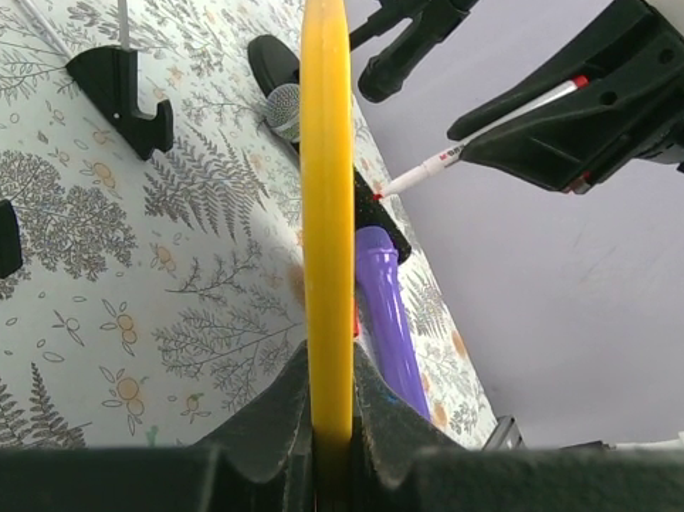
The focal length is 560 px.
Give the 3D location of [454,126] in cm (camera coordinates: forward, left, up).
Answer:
(31.3, -6.3, 7.1)

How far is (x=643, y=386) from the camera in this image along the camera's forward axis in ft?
2.400

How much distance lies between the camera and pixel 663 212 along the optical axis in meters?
0.720

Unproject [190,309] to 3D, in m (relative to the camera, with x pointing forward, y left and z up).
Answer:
(0.338, 0.092, -0.033)

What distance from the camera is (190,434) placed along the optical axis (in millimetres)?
294

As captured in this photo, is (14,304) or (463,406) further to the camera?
(463,406)

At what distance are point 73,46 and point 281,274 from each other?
212 mm

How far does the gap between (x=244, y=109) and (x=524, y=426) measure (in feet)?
1.941

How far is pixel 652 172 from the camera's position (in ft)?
2.383

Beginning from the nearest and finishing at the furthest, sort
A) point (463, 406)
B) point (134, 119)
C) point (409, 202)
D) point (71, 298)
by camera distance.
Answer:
point (71, 298) → point (134, 119) → point (463, 406) → point (409, 202)

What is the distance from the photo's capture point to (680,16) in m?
0.301

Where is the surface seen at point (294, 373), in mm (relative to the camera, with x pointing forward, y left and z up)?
(118, 10, -25)

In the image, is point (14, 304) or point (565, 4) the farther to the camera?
point (565, 4)

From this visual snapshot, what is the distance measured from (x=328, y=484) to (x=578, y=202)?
2.480 feet

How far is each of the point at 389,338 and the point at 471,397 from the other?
255mm

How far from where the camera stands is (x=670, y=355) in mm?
717

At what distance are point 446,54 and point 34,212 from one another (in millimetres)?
702

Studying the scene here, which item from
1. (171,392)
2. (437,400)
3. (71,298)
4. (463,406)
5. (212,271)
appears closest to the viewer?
(71,298)

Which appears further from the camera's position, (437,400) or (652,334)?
(652,334)

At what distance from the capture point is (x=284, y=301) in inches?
17.06

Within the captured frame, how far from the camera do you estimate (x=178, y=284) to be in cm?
33.9

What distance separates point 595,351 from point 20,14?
736 mm

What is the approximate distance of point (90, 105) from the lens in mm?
341
